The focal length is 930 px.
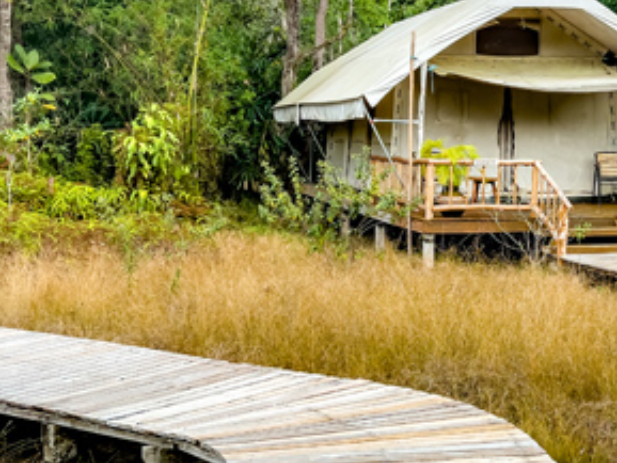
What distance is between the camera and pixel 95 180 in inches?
697

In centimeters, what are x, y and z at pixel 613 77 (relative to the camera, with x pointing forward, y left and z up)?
(1409, -476, 239)

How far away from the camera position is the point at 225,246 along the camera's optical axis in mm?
10834

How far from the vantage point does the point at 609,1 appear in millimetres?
17260

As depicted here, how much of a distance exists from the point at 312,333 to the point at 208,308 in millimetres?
1099

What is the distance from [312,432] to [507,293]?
4.13 meters

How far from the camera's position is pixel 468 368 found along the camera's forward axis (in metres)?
6.47

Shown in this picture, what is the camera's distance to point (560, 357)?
21.4 feet

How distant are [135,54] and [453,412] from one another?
15.1 meters

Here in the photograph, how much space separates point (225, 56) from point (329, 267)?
11.1m

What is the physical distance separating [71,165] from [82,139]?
20.8 inches

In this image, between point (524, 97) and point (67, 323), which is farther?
point (524, 97)

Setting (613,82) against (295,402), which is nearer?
(295,402)

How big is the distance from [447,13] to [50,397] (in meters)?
10.5

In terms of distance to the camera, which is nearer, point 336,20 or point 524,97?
point 524,97

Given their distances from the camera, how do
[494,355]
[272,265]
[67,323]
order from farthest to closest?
[272,265]
[67,323]
[494,355]

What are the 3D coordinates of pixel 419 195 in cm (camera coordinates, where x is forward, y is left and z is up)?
(1270, -153, 50)

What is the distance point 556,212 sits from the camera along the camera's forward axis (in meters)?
11.9

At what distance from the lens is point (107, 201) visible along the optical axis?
44.7 feet

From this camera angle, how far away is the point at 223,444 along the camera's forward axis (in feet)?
14.5

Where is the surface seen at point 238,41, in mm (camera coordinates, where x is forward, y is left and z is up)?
(20672, 1517, 4189)

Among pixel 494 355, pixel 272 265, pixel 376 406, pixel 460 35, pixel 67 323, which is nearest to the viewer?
pixel 376 406

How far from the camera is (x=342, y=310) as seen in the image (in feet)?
24.7
